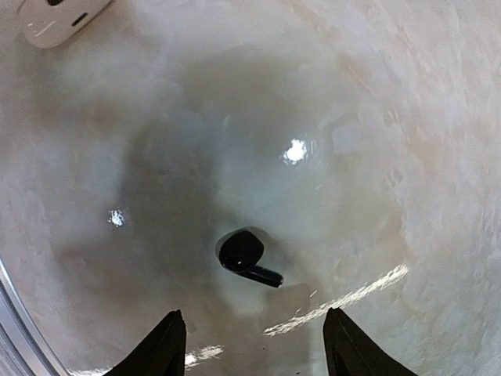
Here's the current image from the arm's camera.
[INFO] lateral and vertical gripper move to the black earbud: left by 6 mm, up by 19 mm
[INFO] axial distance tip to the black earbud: 21 mm
